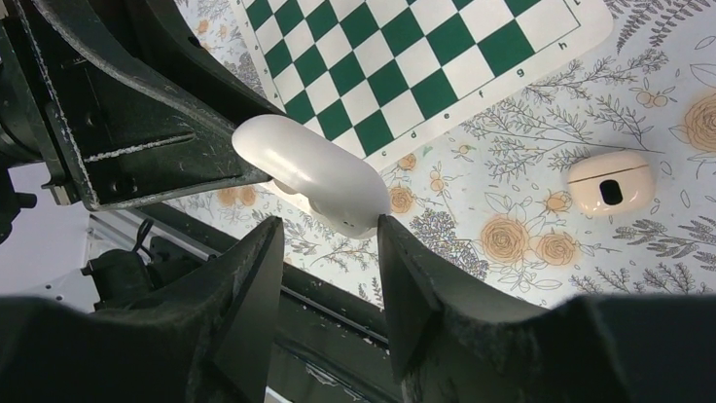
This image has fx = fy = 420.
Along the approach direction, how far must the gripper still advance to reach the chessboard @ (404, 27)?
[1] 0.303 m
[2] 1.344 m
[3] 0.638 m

[1] 0.303 m

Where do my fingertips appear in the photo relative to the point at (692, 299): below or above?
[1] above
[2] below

[1] above

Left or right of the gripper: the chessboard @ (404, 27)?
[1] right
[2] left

[1] right

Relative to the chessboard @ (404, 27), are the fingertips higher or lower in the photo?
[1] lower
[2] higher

[1] lower

